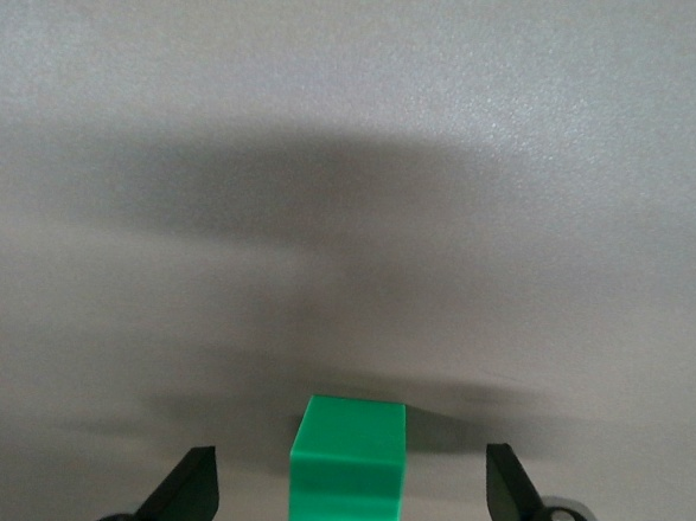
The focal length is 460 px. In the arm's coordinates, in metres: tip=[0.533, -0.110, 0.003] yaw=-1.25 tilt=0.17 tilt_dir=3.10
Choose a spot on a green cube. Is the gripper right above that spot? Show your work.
Green cube: pixel (349, 449)
Where the gripper would land: (352, 452)
Offset right in the picture ≈ 0.002 m
Offset up in the picture ≈ 0.014 m
Picture right, in the arm's axes = (cos(yaw), sin(yaw)) = (cos(-1.25), sin(-1.25)) = (0.315, -0.949)
Picture up, in the arm's axes = (-sin(yaw), cos(yaw)) = (0.949, 0.315)
Move = offset right × picture right + offset up × picture up = 0.002 × (0.315, -0.949) + 0.014 × (0.949, 0.315) = (0.014, 0.003) m
Target = tip + move = (0.533, -0.110) + (0.014, 0.003) = (0.547, -0.107) m
Length of the move = √(0.014² + 0.003²) = 0.014 m
Lined up (within 0.02 m)? 0.014 < 0.02, so yes
